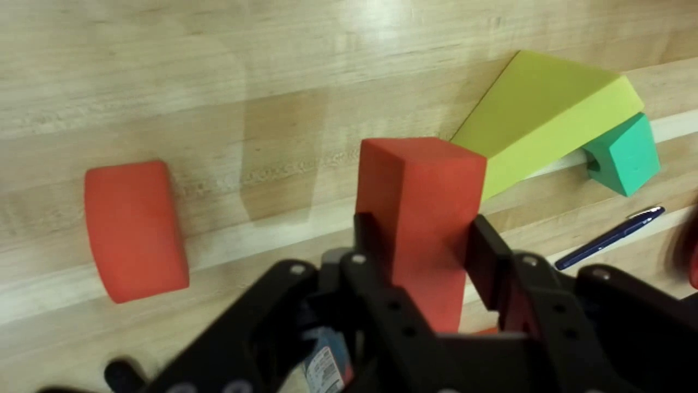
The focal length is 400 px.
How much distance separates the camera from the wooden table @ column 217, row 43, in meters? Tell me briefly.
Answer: Around 0.197 meters.
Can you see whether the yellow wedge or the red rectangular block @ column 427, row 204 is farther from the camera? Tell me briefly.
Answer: the yellow wedge
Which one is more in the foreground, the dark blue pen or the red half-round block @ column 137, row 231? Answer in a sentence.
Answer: The red half-round block is nearer the lens.
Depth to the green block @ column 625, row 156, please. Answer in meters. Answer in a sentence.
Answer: The green block @ column 625, row 156 sits about 0.308 meters away.
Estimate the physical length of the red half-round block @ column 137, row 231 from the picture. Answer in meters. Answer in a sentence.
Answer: It measures roughly 0.072 meters.
